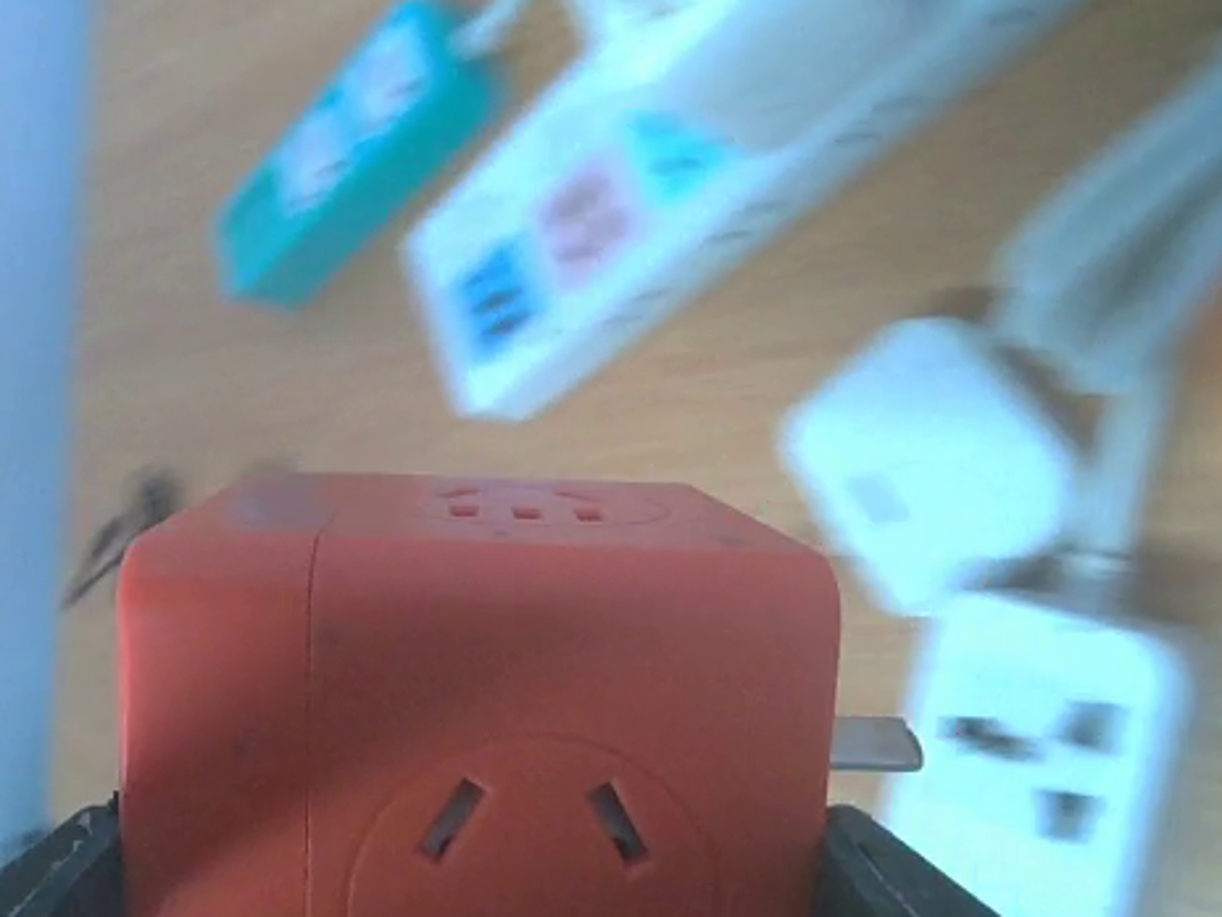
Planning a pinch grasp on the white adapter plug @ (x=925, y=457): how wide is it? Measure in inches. 2.3
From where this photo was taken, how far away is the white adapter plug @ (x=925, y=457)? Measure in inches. 9.8
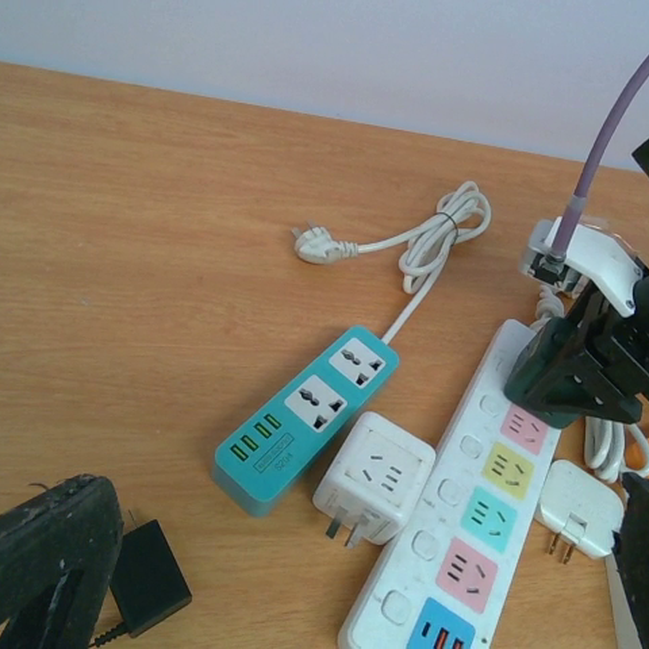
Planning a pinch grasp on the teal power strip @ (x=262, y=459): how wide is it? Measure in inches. 1.9
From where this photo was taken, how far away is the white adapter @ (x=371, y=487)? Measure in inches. 12.5
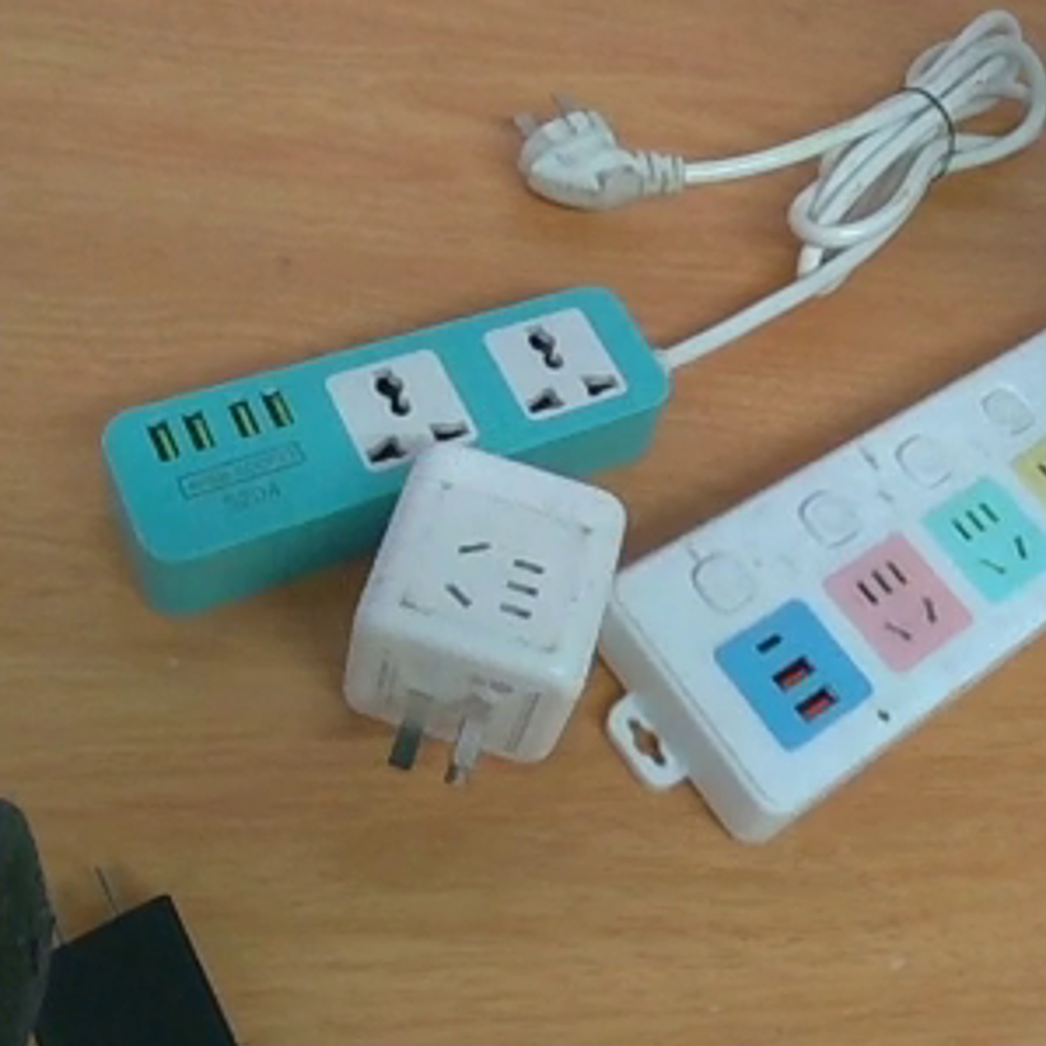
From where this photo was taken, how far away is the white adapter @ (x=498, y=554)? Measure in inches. 13.2
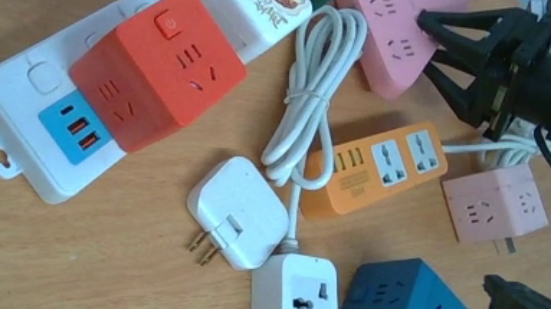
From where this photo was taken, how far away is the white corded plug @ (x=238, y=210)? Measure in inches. 14.4
